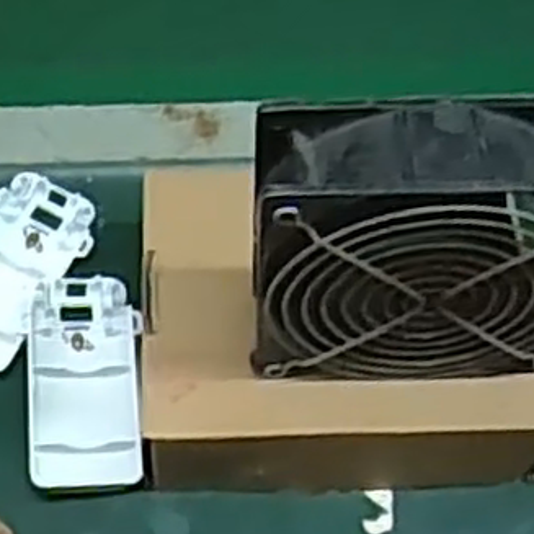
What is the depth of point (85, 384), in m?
0.471
